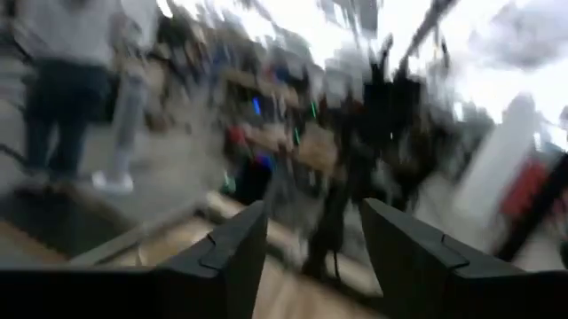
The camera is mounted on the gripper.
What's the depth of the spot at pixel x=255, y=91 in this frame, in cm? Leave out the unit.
399.5

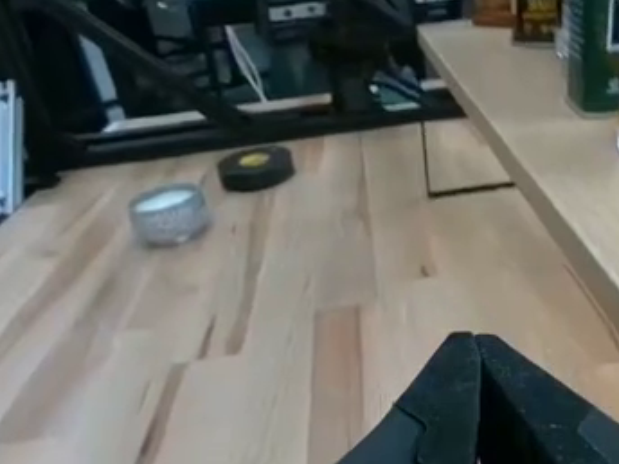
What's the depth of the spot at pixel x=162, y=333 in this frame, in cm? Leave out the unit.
40.6

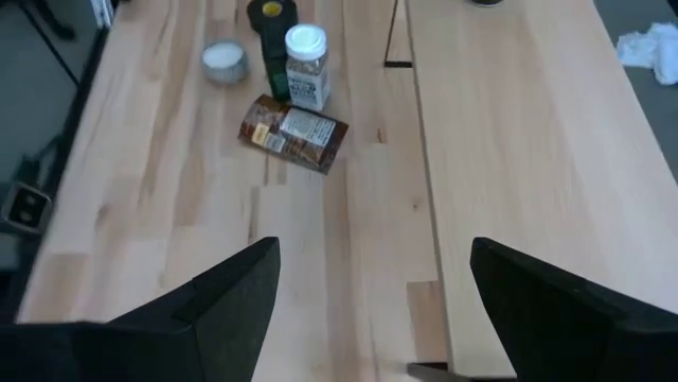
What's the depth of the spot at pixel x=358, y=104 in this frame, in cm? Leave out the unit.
47.4

